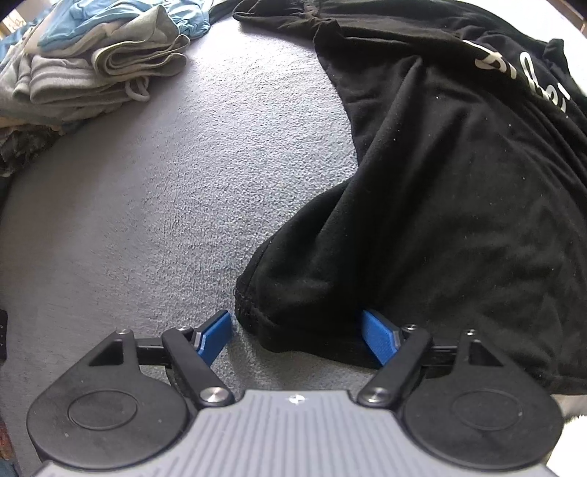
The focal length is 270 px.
Input: Is a black shirt in the frame?
Output: yes
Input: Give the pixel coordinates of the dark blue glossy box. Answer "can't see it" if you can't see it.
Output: can't see it
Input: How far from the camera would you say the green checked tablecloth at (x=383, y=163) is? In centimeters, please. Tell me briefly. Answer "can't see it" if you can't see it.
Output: can't see it
